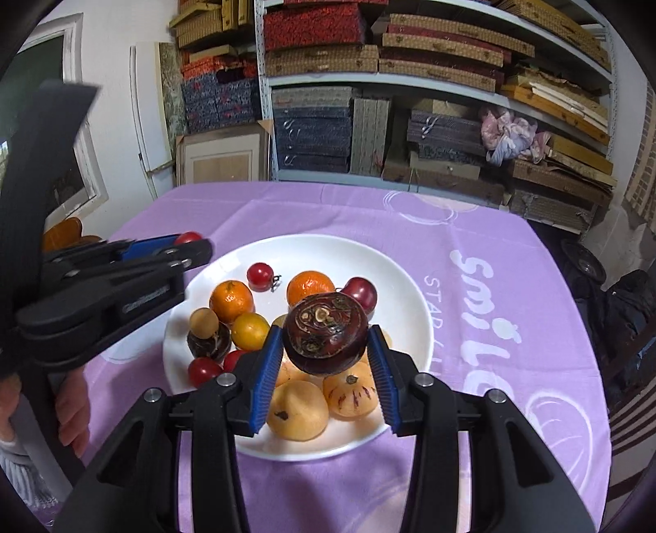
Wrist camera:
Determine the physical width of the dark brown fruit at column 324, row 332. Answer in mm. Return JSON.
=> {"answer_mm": 39}
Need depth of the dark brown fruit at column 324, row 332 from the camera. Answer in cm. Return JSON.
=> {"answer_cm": 10.8}
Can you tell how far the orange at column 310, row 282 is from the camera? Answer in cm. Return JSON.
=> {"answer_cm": 23.2}
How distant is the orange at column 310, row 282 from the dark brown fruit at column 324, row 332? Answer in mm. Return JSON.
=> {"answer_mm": 126}
